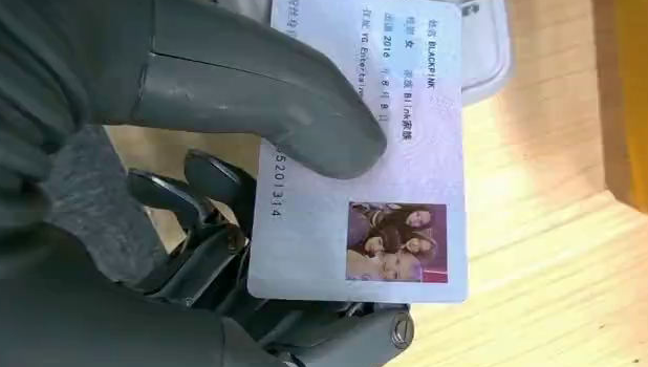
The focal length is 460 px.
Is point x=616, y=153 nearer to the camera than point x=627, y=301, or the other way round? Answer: point x=616, y=153
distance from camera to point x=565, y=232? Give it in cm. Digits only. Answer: 20.5
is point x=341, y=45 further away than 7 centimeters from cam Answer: Yes
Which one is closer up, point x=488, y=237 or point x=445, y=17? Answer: point x=445, y=17
